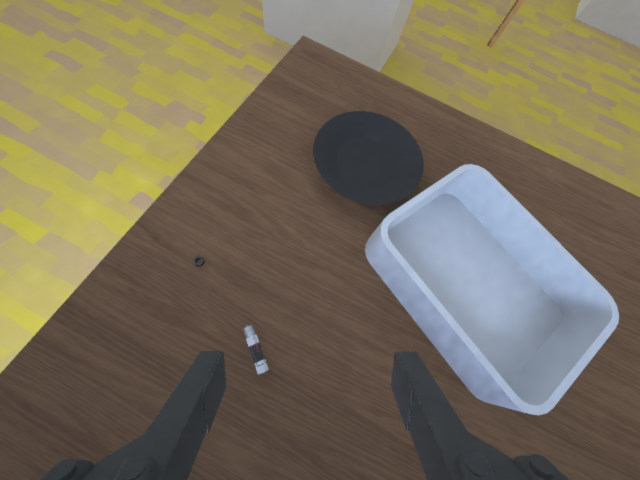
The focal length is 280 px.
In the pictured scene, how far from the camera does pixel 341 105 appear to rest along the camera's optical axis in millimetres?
397

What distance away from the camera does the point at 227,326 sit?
0.275m

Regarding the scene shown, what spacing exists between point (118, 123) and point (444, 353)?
59.74 inches

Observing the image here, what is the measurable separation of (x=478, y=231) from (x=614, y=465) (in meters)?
0.258

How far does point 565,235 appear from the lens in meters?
0.364

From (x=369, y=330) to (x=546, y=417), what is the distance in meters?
0.195

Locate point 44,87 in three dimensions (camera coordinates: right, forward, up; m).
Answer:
(-1.227, 1.247, 0.679)

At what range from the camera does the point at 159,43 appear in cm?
142.5

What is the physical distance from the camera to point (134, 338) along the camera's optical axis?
10.28 inches

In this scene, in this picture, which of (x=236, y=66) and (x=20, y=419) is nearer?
(x=20, y=419)

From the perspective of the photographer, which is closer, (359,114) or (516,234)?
(516,234)

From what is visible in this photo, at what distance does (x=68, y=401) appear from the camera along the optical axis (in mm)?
238

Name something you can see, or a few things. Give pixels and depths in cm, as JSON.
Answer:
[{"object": "bin", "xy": [493, 290], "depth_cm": 32.0}, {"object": "nut", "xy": [196, 259], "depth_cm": 29.1}, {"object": "plate", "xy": [368, 158], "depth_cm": 36.4}, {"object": "battery", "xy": [255, 349], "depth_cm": 26.1}]

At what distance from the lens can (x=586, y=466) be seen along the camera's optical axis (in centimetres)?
26.9

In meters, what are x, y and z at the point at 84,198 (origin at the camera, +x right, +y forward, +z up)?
(-0.916, 1.088, 0.161)

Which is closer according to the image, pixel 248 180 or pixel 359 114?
pixel 248 180

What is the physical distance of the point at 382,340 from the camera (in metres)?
0.288

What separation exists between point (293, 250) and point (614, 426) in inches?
14.81
